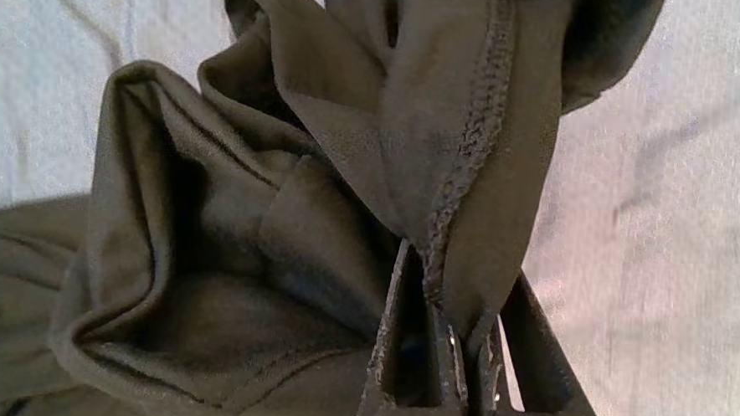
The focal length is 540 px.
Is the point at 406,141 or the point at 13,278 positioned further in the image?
the point at 13,278

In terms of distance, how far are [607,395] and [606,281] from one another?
0.257ft

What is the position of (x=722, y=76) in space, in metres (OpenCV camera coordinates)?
(0.245, -0.092, 0.366)

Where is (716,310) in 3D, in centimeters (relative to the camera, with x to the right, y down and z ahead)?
(24.3, 7.2, 35.8)

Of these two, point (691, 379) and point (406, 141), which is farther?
point (691, 379)

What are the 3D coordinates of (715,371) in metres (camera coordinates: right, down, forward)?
(0.243, 0.115, 0.355)

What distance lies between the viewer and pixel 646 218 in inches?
14.23

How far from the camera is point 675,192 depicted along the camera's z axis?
36.3 centimetres

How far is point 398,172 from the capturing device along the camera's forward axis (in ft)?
0.418

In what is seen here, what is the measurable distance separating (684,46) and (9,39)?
0.451 metres

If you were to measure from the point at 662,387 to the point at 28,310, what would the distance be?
0.423 metres

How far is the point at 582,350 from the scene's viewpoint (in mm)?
353

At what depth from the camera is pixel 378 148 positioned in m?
0.135

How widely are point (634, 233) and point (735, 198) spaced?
0.257ft

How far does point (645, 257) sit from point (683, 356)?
7.5 centimetres

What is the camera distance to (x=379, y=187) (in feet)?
0.435

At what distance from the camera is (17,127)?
1.218 ft

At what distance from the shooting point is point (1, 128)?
371 millimetres

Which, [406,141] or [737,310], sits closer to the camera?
[406,141]

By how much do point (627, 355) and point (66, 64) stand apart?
16.62 inches

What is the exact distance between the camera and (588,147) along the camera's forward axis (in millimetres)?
364
